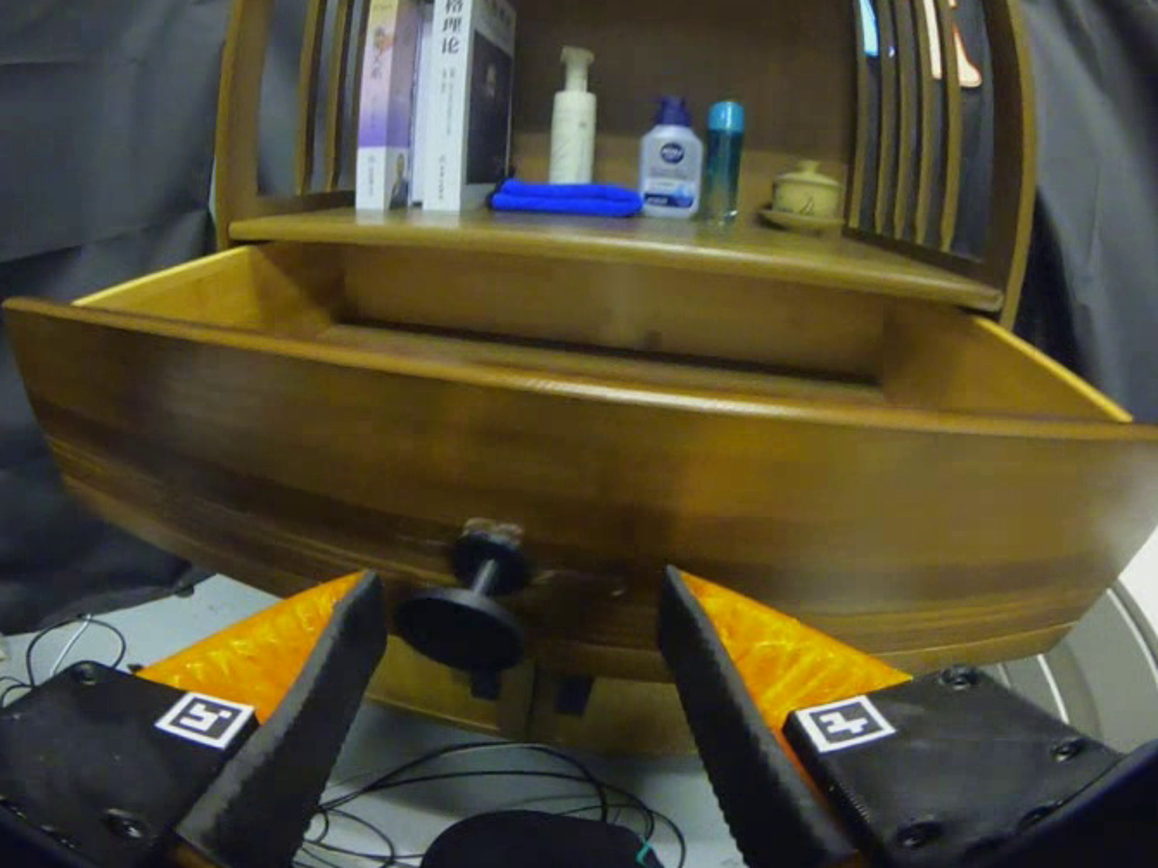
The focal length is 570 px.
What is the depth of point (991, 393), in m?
0.221
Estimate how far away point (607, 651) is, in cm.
16.1
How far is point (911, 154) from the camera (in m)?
0.419
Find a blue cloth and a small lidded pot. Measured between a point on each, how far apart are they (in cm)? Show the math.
Blue cloth: at (564, 199), depth ≈ 46.1 cm
Small lidded pot: at (806, 194), depth ≈ 47.1 cm
Offset across the image ≈ 23.2 cm
Depth offset = 47.1 - 46.1 = 1.0 cm
Total distance = √(offset across the image² + depth offset²) = √(23.2² + 1.0²) = 23.2 cm
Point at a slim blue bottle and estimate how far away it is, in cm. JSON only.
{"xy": [725, 159], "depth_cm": 47.7}
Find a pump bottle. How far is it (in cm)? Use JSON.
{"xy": [572, 116], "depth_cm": 48.9}
